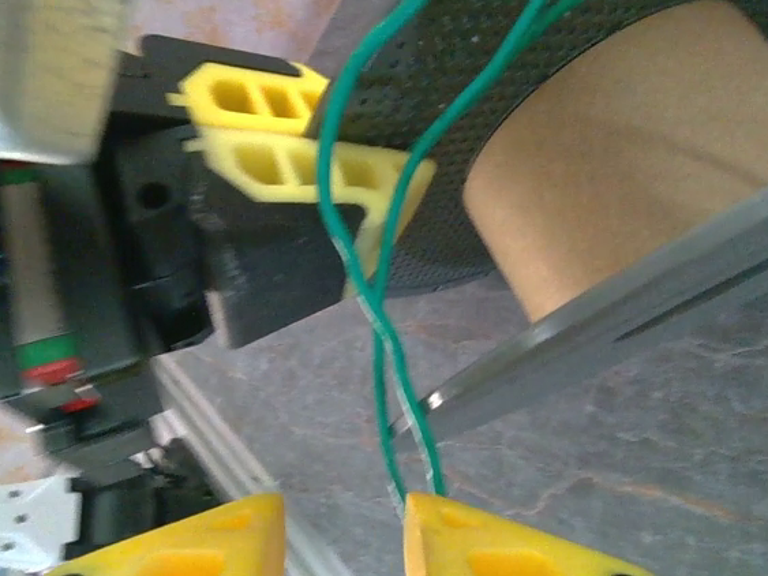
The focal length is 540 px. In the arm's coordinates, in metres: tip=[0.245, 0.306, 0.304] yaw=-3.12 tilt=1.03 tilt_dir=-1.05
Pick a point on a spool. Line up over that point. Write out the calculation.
Spool: pixel (645, 138)
Going straight down, the gripper lands at: (654, 534)
Error right in the image ≈ 0.057 m
Error up in the image ≈ 0.081 m
Image right, in the arm's axes = (cos(yaw), sin(yaw)) = (cos(-3.12), sin(-3.12)) = (-1.000, -0.022)
Image up, in the arm's axes = (-sin(yaw), cos(yaw)) = (0.022, -1.000)
Move = error right × image right + error up × image up = 0.057 × (-1.000, -0.022) + 0.081 × (0.022, -1.000) = (-0.055, -0.082) m
New position = tip + move = (0.245, 0.306) + (-0.055, -0.082) = (0.190, 0.224) m
Length of the move = √((-0.055)² + (-0.082)²) = 0.099 m
Already lined up (within 0.02 m)? 0.099 ≥ 0.02, so no
